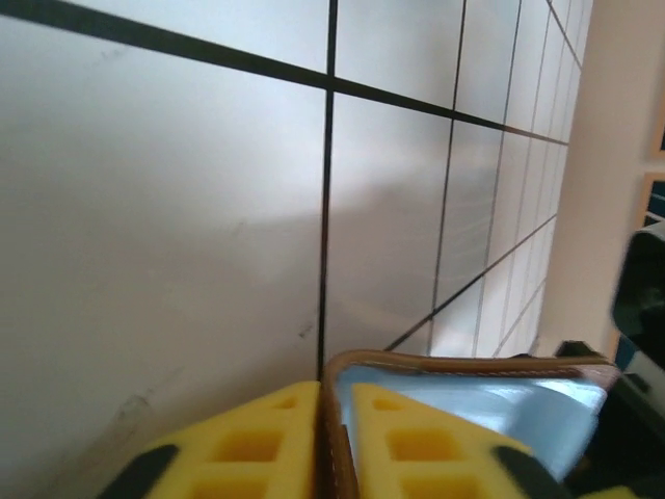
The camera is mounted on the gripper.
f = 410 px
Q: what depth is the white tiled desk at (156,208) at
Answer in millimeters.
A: 76
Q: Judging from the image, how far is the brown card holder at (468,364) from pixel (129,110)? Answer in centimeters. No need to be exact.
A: 10
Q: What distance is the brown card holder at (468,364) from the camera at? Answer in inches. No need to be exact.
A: 5
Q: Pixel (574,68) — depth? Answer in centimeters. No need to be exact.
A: 50
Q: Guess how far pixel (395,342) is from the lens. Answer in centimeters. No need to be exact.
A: 18
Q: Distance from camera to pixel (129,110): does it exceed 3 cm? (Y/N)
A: Y
